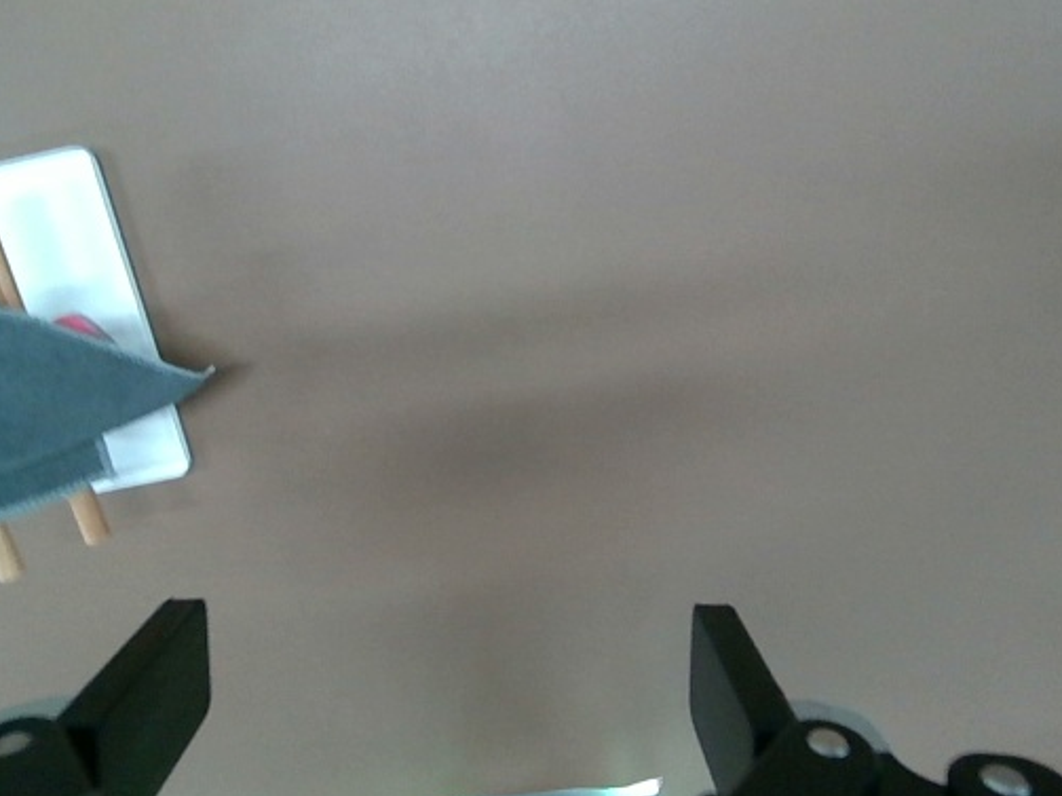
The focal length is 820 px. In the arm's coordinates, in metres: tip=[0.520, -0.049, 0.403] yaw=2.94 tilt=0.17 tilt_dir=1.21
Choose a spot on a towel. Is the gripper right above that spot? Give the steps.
Towel: pixel (5, 395)
Going straight down, the gripper lands at: (506, 249)
Offset right in the picture ≈ -0.287 m
Offset up in the picture ≈ -0.059 m
Picture right, in the arm's axes = (cos(yaw), sin(yaw)) = (cos(2.94), sin(2.94)) = (-0.980, 0.200)
Picture up, in the arm's axes = (-sin(yaw), cos(yaw)) = (-0.200, -0.980)
Move = offset right × picture right + offset up × picture up = -0.287 × (-0.980, 0.200) + (-0.059) × (-0.200, -0.980) = (0.293, 0.000) m
Goal = tip + move = (0.520, -0.049) + (0.293, 0.000) = (0.813, -0.049) m
Length of the move = √(0.293² + 0.000²) = 0.293 m
Lined up (within 0.02 m)? 0.293 ≥ 0.02, so no
